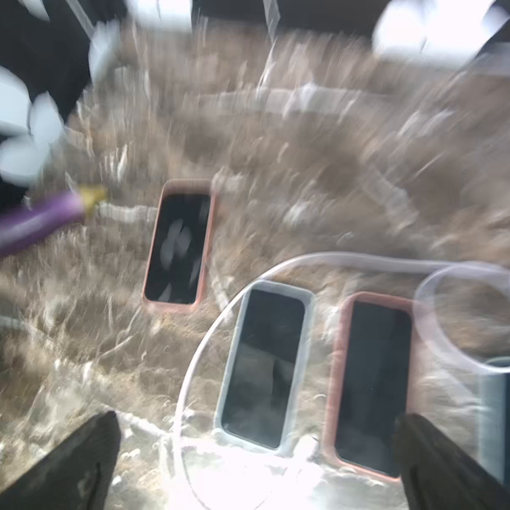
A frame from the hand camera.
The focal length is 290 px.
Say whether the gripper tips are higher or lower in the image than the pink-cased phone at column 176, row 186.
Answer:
Lower
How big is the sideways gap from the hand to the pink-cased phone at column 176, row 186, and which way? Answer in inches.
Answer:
Left by 4.1 inches
